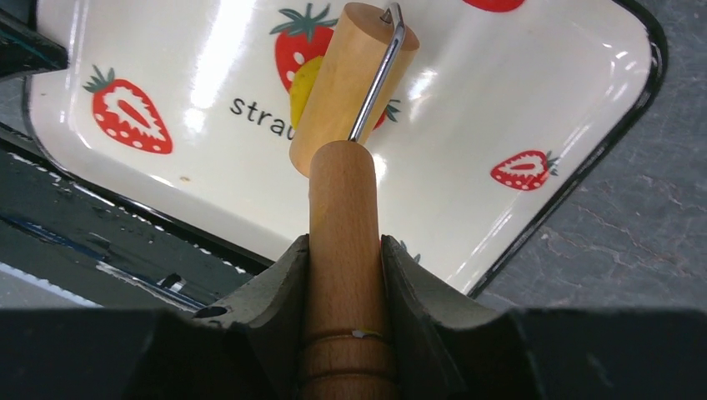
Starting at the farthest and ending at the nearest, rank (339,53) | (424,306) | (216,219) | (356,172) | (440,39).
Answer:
(216,219)
(440,39)
(339,53)
(356,172)
(424,306)

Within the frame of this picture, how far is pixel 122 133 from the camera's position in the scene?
25.9 cm

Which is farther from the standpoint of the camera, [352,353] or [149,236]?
[149,236]

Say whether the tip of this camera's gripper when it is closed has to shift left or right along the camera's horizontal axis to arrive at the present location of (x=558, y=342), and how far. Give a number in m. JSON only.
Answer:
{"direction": "right", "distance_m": 0.020}

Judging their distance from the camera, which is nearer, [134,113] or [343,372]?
[343,372]

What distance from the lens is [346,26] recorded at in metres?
0.163

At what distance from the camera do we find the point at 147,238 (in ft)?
0.991

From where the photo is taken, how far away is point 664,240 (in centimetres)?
27.7

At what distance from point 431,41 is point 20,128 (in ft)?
0.992

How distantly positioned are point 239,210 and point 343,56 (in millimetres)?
161

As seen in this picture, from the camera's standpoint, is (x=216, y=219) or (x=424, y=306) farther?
(x=216, y=219)

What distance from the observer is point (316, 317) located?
0.345 feet

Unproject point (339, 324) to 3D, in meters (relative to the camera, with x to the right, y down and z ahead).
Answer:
(-0.003, 0.035, 0.101)

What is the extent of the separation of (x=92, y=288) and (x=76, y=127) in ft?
0.507

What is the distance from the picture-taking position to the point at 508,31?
0.707ft

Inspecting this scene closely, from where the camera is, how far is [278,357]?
8.0 centimetres

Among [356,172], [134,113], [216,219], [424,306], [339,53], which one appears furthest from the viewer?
[216,219]

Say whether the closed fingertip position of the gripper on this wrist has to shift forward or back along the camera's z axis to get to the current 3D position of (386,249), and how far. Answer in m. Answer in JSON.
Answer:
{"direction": "back", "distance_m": 0.022}

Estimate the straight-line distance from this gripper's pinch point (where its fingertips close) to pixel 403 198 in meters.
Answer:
0.129

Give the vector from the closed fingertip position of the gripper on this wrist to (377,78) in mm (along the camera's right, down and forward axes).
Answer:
(12, -72, 11)

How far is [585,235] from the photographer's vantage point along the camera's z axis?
0.279 m

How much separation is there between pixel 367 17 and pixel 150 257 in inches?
10.57

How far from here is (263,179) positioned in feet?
0.884

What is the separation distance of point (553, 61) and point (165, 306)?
0.363 meters

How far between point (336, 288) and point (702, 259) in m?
0.332

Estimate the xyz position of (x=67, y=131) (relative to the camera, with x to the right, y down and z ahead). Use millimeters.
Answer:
(-205, -51, 258)

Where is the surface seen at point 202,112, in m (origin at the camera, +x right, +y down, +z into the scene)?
(-0.104, -0.062, 0.248)
